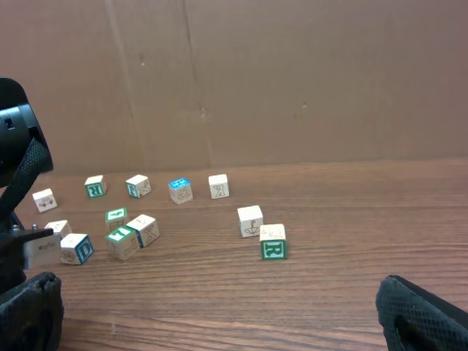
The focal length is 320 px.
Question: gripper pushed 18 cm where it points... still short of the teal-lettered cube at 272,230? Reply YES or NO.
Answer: YES

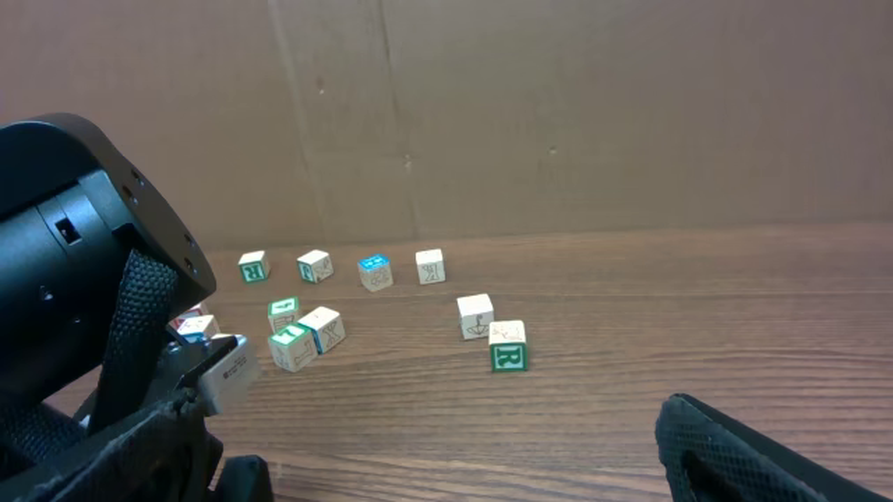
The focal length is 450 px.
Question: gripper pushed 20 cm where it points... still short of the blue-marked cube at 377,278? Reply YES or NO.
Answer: YES

